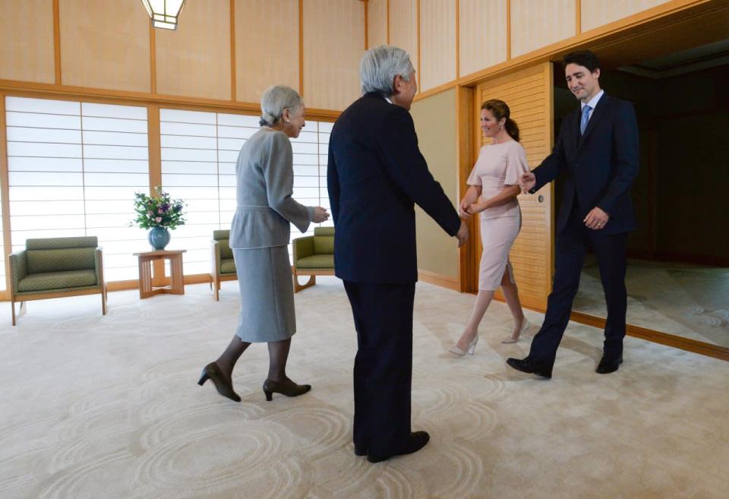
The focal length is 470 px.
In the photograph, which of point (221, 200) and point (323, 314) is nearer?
point (323, 314)

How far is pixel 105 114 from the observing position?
508 centimetres

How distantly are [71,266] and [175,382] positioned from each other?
2.55m

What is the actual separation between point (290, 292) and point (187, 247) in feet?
12.6

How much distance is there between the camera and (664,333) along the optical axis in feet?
10.4

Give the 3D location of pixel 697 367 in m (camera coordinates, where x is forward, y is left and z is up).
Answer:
(2.54, -1.80, -0.64)

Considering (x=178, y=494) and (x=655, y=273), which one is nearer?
(x=178, y=494)

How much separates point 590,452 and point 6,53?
18.9 ft

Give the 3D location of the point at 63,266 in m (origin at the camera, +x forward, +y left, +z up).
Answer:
(4.28, 2.73, -0.15)

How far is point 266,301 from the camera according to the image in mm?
2109

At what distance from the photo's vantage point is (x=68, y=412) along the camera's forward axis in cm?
212

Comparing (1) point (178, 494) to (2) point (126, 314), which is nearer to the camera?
(1) point (178, 494)

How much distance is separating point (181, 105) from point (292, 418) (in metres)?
4.49

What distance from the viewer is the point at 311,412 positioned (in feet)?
6.86

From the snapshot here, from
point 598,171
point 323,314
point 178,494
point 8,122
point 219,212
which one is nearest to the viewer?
point 178,494

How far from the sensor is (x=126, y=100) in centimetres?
511

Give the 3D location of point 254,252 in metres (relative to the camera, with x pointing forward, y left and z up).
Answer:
(2.07, 0.48, -0.01)

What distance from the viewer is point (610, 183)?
2.31 metres

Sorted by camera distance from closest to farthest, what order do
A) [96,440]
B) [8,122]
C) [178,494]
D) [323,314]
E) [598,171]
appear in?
[178,494], [96,440], [598,171], [323,314], [8,122]

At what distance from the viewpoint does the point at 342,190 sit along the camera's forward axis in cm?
159

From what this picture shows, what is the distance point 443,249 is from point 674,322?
7.32ft

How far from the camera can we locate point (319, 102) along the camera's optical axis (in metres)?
6.11

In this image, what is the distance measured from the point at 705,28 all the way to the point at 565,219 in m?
2.08
